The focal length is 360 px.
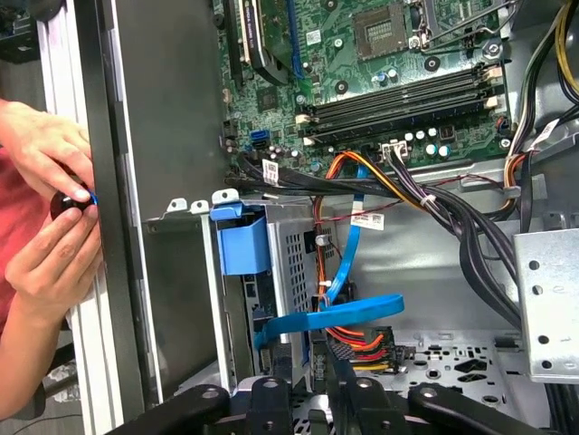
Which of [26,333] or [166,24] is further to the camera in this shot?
[26,333]

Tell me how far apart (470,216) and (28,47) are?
2241 millimetres

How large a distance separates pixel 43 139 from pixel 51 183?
5.1cm

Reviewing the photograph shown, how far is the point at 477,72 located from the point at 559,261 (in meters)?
0.181

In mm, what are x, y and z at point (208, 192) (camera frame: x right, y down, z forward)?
(-69, -25, 317)

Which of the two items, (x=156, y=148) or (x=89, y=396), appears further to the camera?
(x=89, y=396)

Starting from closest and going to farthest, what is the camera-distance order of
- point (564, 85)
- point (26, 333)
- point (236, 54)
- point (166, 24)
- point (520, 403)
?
point (520, 403), point (564, 85), point (166, 24), point (236, 54), point (26, 333)

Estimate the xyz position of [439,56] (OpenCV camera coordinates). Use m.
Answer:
(0.122, -0.132, 0.285)

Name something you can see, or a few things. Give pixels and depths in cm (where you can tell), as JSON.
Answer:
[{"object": "small black knob", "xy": [70, 203], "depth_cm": 40.6}, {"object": "flat blue cable", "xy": [349, 317]}]

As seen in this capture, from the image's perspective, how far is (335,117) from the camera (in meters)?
0.311

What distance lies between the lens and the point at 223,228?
0.680ft

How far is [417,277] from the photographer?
1.035 ft

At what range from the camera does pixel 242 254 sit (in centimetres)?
20.0

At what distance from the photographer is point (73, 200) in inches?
15.86

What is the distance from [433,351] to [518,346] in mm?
63

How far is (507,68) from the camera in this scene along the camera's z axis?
0.274 m

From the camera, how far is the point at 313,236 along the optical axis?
270 millimetres

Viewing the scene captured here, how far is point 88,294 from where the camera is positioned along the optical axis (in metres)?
0.477
